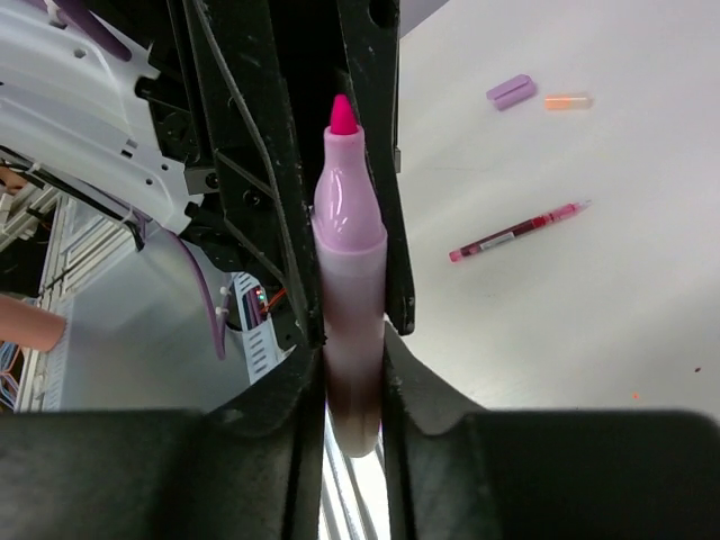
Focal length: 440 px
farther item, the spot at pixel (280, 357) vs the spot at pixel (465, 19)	spot at pixel (465, 19)
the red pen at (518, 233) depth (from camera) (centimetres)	38.1
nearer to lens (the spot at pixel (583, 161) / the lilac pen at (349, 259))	lilac pen at (349, 259)
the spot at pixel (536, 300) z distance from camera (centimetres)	34.9
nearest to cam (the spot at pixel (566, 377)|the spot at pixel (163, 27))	spot at pixel (163, 27)
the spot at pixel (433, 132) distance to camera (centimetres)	49.6
